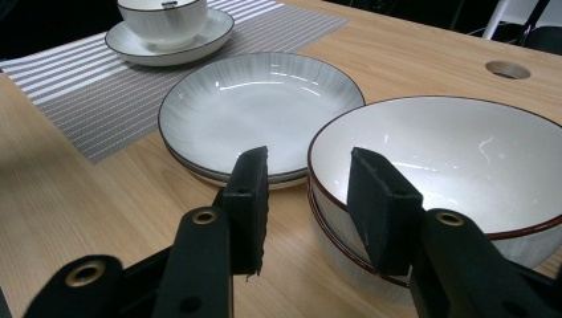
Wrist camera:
Prompt: what depth is pixel (536, 104) at
I need it in millimeters. Spell it out.
Response: three hundred twelve millimetres

Prompt: How far is the bowl at pixel (456, 159) from where the picture was taken? I need it in millimeters. Spell it out.
Response: one hundred sixty-six millimetres

Prompt: From the camera, how far is pixel (167, 174)? I need it in millimeters. Spell it out.
Response: two hundred fifty-one millimetres

